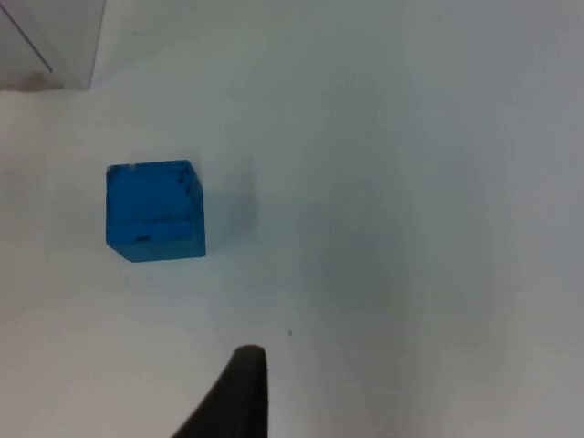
the blue block how wide
In centimeters, please.
Approx. 6.1 centimeters.

what is distance of the blue block to the camera
In centimeters, please.
Approx. 32.7 centimeters.

